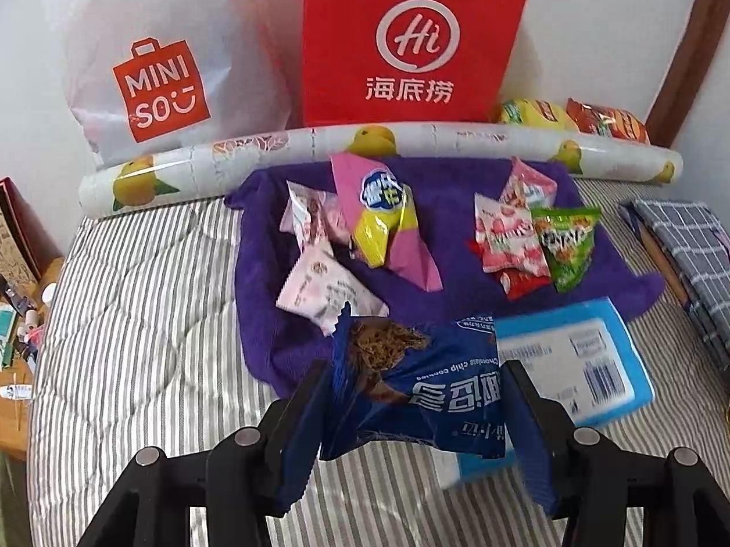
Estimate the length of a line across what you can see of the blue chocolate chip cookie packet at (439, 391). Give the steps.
True span ≈ 5.3 cm
Edges: (331, 382), (500, 397)
Apparent span = sqrt((500 - 331)^2 + (397 - 382)^2) = 170 px
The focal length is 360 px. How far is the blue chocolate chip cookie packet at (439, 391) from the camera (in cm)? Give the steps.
Distance from the camera = focal length * true span / apparent span = 360 * 5.3 / 170 = 11.2 cm
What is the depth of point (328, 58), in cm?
29.4
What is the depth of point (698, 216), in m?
0.42
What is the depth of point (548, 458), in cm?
6.9
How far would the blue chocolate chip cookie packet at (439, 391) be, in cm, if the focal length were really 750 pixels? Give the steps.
Distance from the camera = focal length * true span / apparent span = 750 * 5.3 / 170 = 23.4 cm
